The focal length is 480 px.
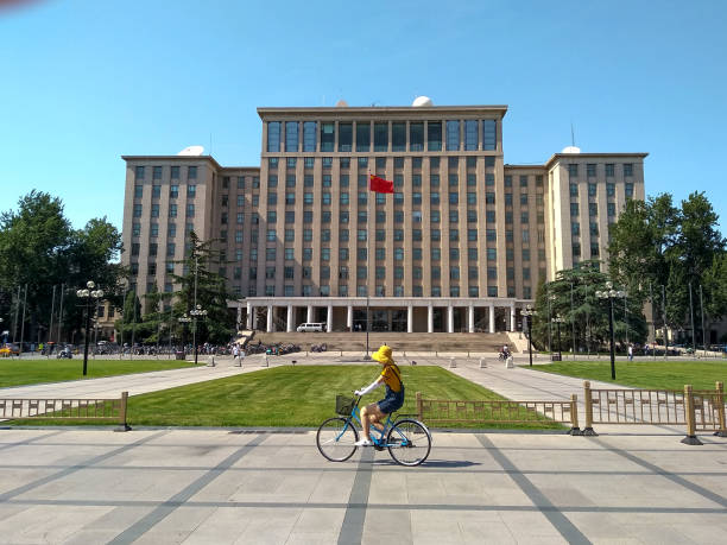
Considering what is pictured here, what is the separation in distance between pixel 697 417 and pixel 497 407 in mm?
5726

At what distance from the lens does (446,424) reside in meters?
12.5

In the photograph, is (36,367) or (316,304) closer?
(36,367)

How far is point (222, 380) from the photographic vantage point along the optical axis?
25172 millimetres

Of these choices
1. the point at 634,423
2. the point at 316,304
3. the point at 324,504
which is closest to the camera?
the point at 324,504

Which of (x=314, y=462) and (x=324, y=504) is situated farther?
(x=314, y=462)

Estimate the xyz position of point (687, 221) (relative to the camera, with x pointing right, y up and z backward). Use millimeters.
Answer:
(47233, 7453, -70312)

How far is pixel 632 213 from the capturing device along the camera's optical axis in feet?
239

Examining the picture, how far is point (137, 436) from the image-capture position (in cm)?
1111

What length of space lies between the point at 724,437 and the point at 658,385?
13.3 metres

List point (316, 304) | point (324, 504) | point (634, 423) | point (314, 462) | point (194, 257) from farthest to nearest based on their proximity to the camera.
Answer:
point (316, 304), point (194, 257), point (634, 423), point (314, 462), point (324, 504)

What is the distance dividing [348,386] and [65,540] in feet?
58.5

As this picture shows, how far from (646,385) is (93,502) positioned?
24157mm

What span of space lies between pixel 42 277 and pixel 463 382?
68.0m

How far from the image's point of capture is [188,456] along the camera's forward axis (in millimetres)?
9203

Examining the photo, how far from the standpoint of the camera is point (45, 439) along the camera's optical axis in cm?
1077

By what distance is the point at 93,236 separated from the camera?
7744cm

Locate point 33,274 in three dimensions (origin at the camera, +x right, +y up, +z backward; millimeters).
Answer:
(-46860, -338, -68500)

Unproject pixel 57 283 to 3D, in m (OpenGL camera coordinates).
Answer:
(-45.78, -1.60, -72.12)

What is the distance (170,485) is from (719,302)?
76.7 meters

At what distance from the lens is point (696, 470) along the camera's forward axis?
8.28 metres

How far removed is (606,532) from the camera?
552 cm

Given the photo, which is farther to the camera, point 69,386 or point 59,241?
point 59,241
